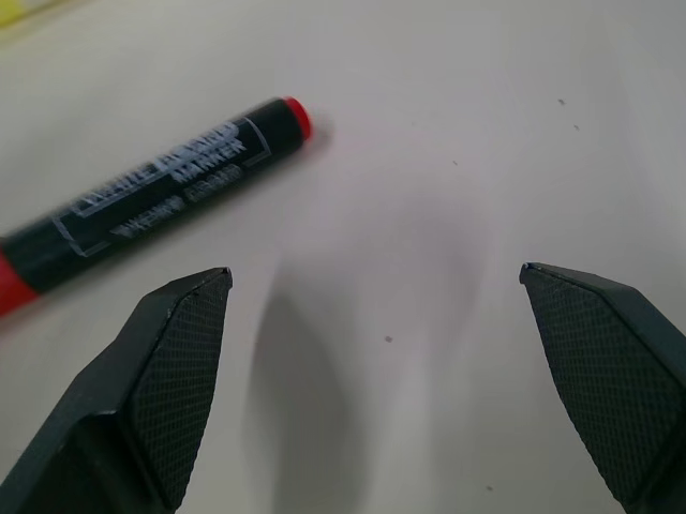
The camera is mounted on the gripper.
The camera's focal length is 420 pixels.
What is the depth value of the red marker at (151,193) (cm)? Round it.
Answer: 12 centimeters
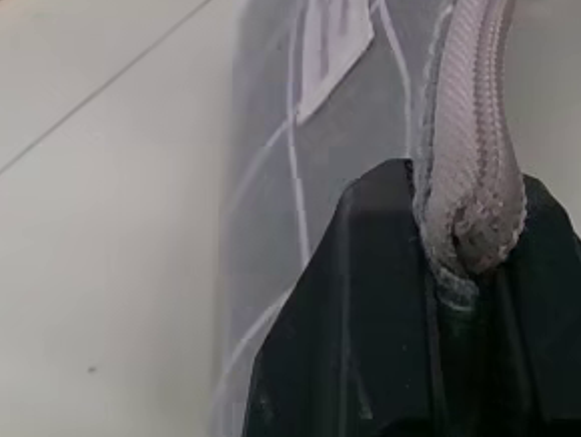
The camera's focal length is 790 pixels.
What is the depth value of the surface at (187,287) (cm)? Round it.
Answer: 21 centimeters
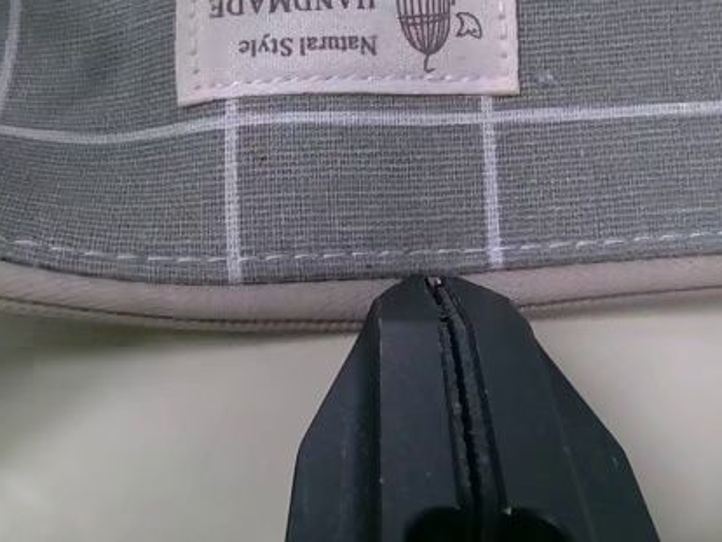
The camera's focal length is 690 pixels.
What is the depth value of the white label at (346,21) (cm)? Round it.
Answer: 10 centimeters
